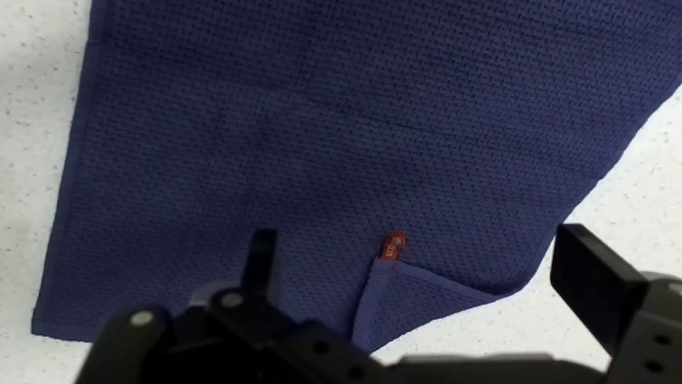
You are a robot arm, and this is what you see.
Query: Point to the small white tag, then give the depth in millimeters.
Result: small white tag not visible
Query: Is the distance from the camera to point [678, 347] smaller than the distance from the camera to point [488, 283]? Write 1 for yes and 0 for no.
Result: 1
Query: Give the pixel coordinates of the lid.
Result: not visible
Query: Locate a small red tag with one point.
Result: [393, 246]
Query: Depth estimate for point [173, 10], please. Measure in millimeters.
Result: 246 millimetres
